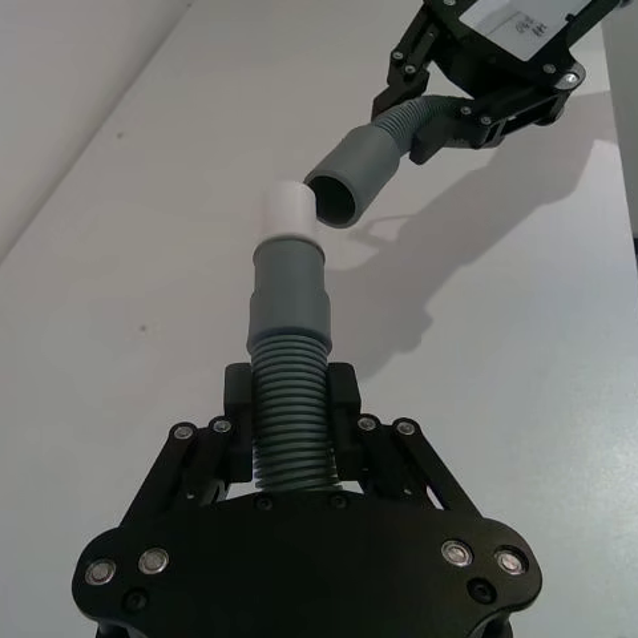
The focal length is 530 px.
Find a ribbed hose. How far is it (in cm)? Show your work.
Location: (289, 362)
Opposite edges: (255, 414), (324, 411)
Apparent size = sqrt((324 - 255)**2 + (414 - 411)**2) = 69 px
Real size ~ 2.0 cm
Distance = focal length * real size / apparent size = 530 * 2.0 / 69 = 15.4 cm
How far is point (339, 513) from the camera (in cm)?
10.8
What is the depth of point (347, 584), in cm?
9.4
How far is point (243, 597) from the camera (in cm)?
9.1
